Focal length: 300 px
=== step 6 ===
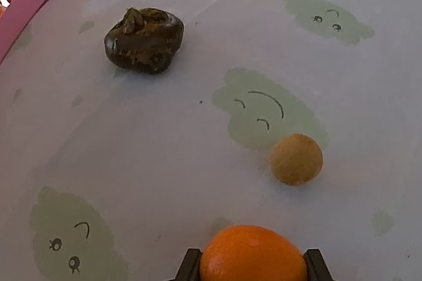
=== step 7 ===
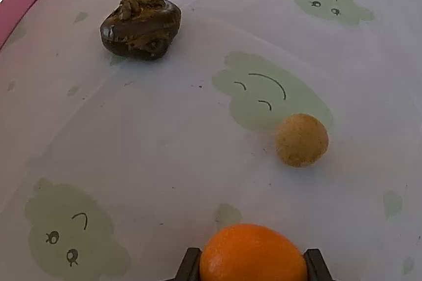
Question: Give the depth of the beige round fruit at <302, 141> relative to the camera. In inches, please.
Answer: 4.9 in

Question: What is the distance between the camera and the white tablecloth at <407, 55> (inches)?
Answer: 6.7 in

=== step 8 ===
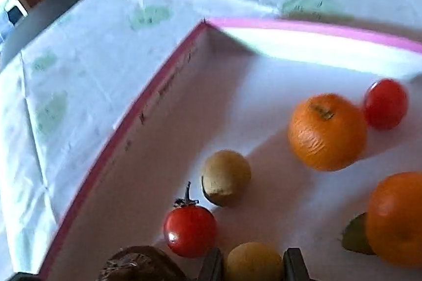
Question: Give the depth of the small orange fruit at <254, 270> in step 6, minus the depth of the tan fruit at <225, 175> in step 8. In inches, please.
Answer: -1.8 in

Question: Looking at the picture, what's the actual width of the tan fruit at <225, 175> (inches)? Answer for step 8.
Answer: 1.0 in

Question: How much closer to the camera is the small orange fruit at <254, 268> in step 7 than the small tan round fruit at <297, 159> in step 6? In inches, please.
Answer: 1.3 in

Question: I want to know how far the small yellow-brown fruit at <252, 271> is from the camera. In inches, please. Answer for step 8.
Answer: 4.2 in

